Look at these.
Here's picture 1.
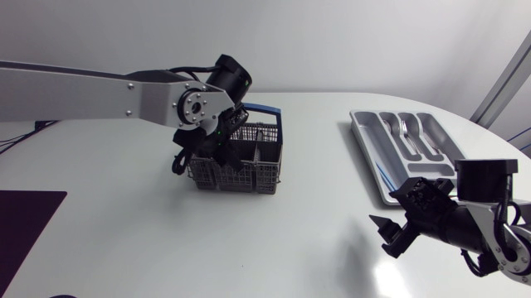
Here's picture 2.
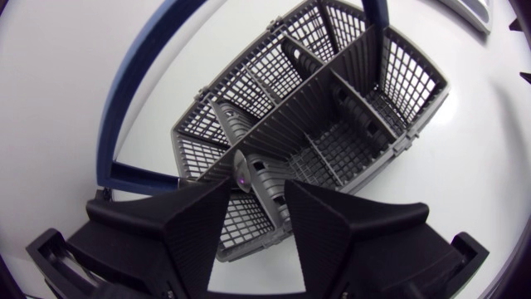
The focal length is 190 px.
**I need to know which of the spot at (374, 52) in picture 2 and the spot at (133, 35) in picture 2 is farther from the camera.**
Between the spot at (374, 52) in picture 2 and the spot at (133, 35) in picture 2, the more distant from the lens is the spot at (133, 35) in picture 2.

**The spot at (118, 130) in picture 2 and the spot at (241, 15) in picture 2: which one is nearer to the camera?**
Looking at the spot at (118, 130) in picture 2 and the spot at (241, 15) in picture 2, the camera sits closer to the spot at (118, 130) in picture 2.

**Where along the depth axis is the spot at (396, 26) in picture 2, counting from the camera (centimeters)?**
The distance between the lens and the spot at (396, 26) in picture 2 is 19.5 centimetres.

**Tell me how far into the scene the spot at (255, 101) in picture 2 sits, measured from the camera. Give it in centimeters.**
The distance between the lens and the spot at (255, 101) in picture 2 is 23.1 centimetres.

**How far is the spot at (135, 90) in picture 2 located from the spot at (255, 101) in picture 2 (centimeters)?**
The vector from the spot at (135, 90) in picture 2 to the spot at (255, 101) in picture 2 has a length of 17.6 centimetres.

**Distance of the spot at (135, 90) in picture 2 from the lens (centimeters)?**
The distance between the lens and the spot at (135, 90) in picture 2 is 6.3 centimetres.

